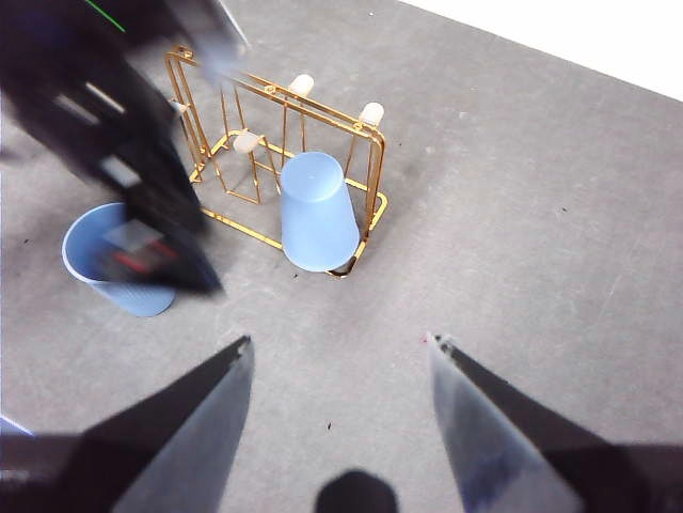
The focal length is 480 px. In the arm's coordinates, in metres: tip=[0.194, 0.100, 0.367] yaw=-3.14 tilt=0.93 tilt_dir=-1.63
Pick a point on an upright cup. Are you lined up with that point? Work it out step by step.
Upright cup: pixel (133, 297)
Spot straight below the gripper: (310, 493)
Offset right in the image ≈ -0.173 m
Offset up in the image ≈ 0.154 m
Image right, in the arm's axes = (cos(yaw), sin(yaw)) = (cos(-3.14), sin(-3.14)) = (-1.000, -0.002)
Image up, in the arm's axes = (-sin(yaw), cos(yaw)) = (0.002, -1.000)
Move = offset right × image right + offset up × image up = -0.173 × (-1.000, -0.002) + 0.154 × (0.002, -1.000) = (0.173, -0.154) m
Goal = tip + move = (0.194, 0.100) + (0.173, -0.154) = (0.367, -0.054) m
Distance to move = √(0.173² + (-0.154)²) = 0.232 m
Lined up (within 0.02 m)? 0.232 ≥ 0.02, so no
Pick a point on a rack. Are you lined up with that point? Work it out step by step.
Rack: pixel (302, 83)
Spot straight below the gripper: (310, 493)
Offset right in the image ≈ -0.031 m
Offset up in the image ≈ 0.364 m
Image right, in the arm's axes = (cos(yaw), sin(yaw)) = (cos(-3.14), sin(-3.14)) = (-1.000, -0.002)
Image up, in the arm's axes = (-sin(yaw), cos(yaw)) = (0.002, -1.000)
Move = offset right × image right + offset up × image up = -0.031 × (-1.000, -0.002) + 0.364 × (0.002, -1.000) = (0.032, -0.364) m
Goal = tip + move = (0.194, 0.100) + (0.032, -0.364) = (0.226, -0.264) m
Distance to move = √(0.032² + (-0.364)²) = 0.365 m
Lined up (within 0.02 m)? 0.365 ≥ 0.02, so no
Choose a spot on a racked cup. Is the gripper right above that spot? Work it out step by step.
Racked cup: pixel (316, 215)
Spot straight below the gripper: (310, 493)
Offset right in the image ≈ -0.010 m
Offset up in the image ≈ 0.202 m
Image right, in the arm's axes = (cos(yaw), sin(yaw)) = (cos(-3.14), sin(-3.14)) = (-1.000, -0.002)
Image up, in the arm's axes = (-sin(yaw), cos(yaw)) = (0.002, -1.000)
Move = offset right × image right + offset up × image up = -0.010 × (-1.000, -0.002) + 0.202 × (0.002, -1.000) = (0.010, -0.202) m
Goal = tip + move = (0.194, 0.100) + (0.010, -0.202) = (0.204, -0.102) m
Distance to move = √(0.010² + (-0.202)²) = 0.202 m
Lined up (within 0.02 m)? 0.202 ≥ 0.02, so no
